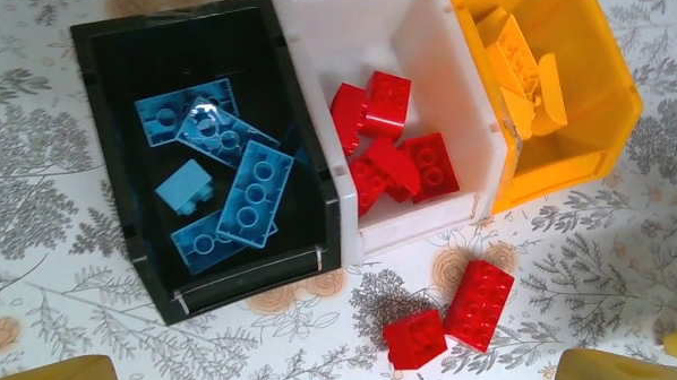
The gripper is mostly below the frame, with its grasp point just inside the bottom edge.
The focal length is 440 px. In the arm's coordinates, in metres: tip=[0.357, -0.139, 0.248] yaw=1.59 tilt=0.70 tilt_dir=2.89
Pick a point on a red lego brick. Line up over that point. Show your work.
Red lego brick: pixel (478, 303)
Spot straight below the gripper: (264, 329)
Error right in the image ≈ 0.158 m
Error up in the image ≈ 0.017 m
Image right, in the arm's axes = (cos(yaw), sin(yaw)) = (cos(1.59), sin(1.59)) = (-0.019, 1.000)
Image up, in the arm's axes = (-sin(yaw), cos(yaw)) = (-1.000, -0.019)
Move = error right × image right + error up × image up = 0.158 × (-0.019, 1.000) + 0.017 × (-1.000, -0.019) = (-0.020, 0.158) m
New position = tip + move = (0.357, -0.139) + (-0.020, 0.158) = (0.337, 0.019) m
Length of the move = √((-0.020)² + 0.158²) = 0.159 m
Lined up to begin with (within 0.02 m)? 0.159 ≥ 0.02, so no
